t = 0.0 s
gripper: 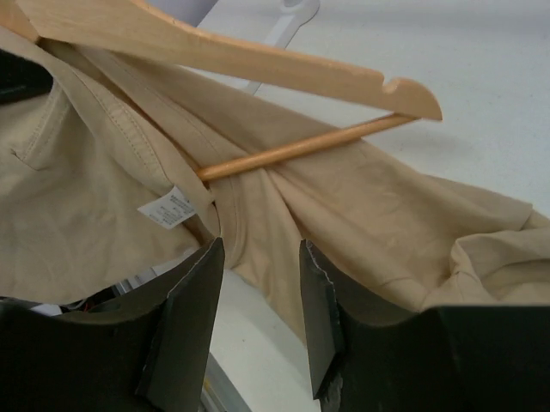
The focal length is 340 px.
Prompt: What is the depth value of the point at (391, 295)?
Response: 224 mm.

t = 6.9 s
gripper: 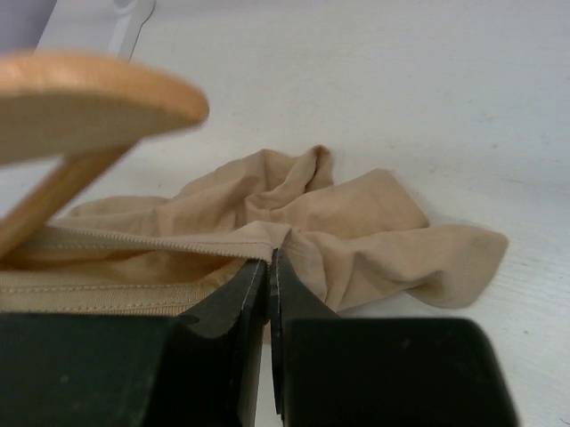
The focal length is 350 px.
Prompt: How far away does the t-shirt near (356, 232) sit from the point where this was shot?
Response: 269 mm.

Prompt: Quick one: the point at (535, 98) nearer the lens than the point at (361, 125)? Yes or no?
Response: Yes.

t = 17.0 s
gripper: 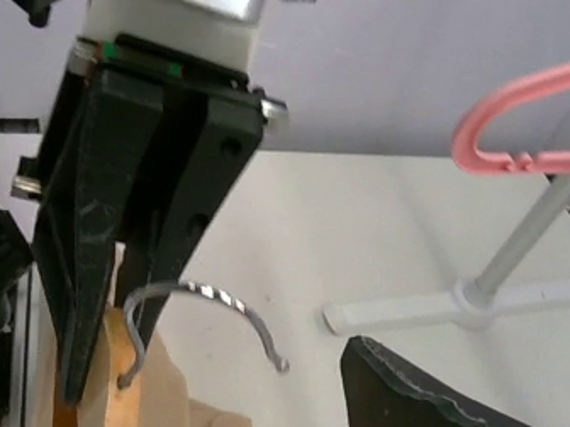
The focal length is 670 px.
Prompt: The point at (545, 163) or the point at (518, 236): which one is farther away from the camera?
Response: The point at (518, 236).

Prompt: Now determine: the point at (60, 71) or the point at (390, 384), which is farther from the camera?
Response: The point at (60, 71).

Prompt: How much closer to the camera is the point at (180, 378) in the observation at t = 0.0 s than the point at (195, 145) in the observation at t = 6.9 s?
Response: 325 mm.

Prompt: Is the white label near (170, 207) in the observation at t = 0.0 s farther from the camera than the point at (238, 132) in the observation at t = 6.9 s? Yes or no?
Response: No.

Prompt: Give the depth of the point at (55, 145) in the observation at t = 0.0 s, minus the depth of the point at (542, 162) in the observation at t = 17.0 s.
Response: -293 mm.

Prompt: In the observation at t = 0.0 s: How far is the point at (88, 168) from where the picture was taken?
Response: 219 mm.

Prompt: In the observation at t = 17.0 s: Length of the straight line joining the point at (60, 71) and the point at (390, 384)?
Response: 773 mm.

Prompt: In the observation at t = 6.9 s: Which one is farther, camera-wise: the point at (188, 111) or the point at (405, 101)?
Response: The point at (405, 101).

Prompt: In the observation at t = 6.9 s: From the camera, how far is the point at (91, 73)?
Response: 70 mm.

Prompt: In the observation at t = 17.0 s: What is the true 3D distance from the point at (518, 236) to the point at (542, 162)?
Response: 229 mm.

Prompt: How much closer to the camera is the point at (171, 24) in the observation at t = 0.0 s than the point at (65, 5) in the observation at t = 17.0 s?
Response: 571 mm.

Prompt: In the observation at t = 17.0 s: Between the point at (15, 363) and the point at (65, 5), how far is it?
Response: 403 mm.

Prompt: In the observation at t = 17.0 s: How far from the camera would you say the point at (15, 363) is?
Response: 608 mm.

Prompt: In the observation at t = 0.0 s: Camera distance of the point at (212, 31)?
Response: 662 mm.

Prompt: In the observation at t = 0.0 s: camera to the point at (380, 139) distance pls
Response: 364 mm.

